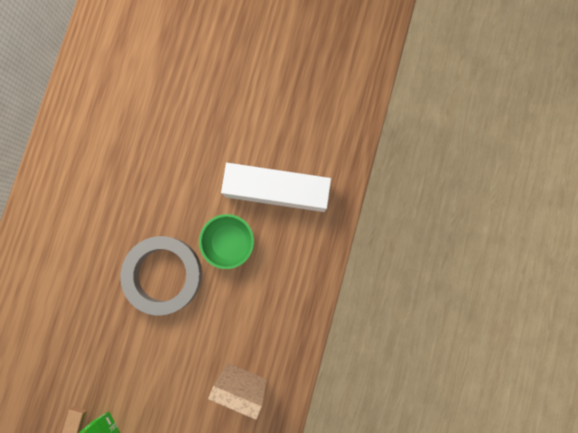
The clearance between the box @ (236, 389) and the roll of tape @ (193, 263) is 10.2 centimeters.
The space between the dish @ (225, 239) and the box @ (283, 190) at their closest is 2.7 centimeters.
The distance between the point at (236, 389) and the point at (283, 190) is 26.6 centimeters.
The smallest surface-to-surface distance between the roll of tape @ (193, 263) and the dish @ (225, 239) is 1.2 centimeters.
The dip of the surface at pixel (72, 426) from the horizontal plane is 1°.
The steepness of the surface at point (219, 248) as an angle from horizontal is 2°.
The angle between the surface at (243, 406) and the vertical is 90°.
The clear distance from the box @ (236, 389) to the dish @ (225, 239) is 13.5 centimeters.
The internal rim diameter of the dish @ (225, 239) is 7.1 centimeters.
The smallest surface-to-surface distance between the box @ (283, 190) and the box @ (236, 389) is 23.9 centimeters.
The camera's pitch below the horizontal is 84°.
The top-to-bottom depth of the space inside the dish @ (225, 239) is 2.7 centimeters.
